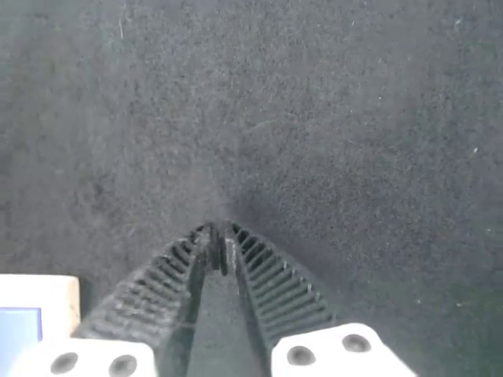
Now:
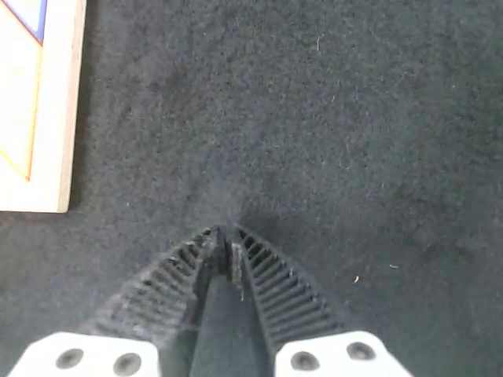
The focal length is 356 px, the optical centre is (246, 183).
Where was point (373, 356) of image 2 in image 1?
on the gripper
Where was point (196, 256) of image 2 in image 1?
on the gripper
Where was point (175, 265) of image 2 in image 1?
on the gripper
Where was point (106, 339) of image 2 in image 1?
on the gripper
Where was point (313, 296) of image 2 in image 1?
on the gripper
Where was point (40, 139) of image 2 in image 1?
out of view
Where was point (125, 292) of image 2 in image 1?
on the gripper
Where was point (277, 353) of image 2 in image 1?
on the gripper
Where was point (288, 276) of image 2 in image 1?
on the gripper
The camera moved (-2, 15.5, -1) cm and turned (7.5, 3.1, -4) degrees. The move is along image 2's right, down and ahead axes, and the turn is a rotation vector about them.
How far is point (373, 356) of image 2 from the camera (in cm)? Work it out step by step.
Match in image 1: it moves with the camera, so can't triangulate
Depth by eye ≈ 7.5 cm
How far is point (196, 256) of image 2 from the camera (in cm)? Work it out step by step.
Match in image 1: it moves with the camera, so can't triangulate
Depth by eye ≈ 11.1 cm
